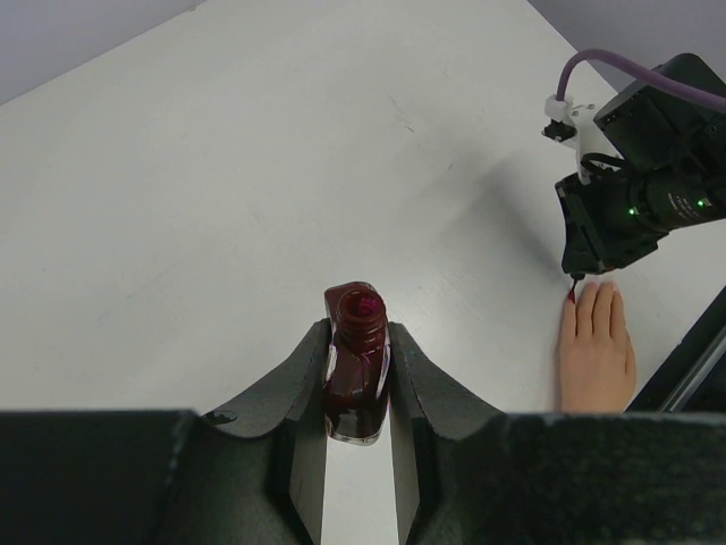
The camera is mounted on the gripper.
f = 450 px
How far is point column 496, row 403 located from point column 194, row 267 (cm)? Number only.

35.2

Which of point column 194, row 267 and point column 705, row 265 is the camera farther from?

point column 705, row 265

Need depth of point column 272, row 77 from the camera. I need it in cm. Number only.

53.2

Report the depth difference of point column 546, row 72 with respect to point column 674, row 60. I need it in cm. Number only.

30.9

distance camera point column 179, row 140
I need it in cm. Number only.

49.3

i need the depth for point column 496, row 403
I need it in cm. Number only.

48.1

